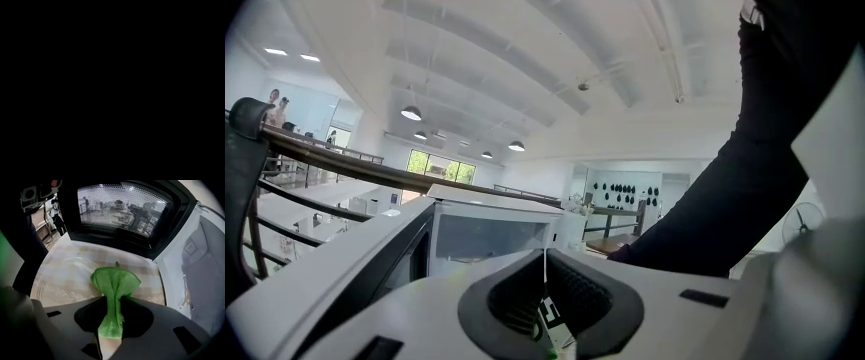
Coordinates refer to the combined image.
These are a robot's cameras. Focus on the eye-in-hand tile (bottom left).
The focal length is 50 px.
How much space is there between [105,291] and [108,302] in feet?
0.072

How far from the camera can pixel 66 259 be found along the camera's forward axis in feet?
0.511

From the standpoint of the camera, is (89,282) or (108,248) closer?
(89,282)

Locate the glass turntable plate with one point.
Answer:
(62,277)

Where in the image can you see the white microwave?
(202, 259)

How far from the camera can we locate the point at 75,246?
19.0 cm

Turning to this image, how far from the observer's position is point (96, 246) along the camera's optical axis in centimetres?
19.7

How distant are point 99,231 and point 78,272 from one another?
13.8 cm

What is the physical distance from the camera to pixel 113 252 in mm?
193

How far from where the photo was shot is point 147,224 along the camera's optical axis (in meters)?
0.103

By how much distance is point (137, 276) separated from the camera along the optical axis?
0.514 feet

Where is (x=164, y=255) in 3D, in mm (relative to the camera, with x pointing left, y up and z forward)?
(-169, 46, 135)

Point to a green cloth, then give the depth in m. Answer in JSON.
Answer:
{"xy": [115, 280], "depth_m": 0.100}

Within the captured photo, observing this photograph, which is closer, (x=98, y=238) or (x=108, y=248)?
(x=98, y=238)

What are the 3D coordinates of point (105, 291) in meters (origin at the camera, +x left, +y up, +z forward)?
(0.013, -0.039, 0.095)

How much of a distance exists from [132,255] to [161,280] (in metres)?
0.150

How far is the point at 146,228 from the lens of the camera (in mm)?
112

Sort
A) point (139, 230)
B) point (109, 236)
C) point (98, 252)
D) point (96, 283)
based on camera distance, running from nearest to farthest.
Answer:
point (96, 283), point (139, 230), point (109, 236), point (98, 252)

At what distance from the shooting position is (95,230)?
0.147m

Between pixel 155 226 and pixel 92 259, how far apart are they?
8.12 inches
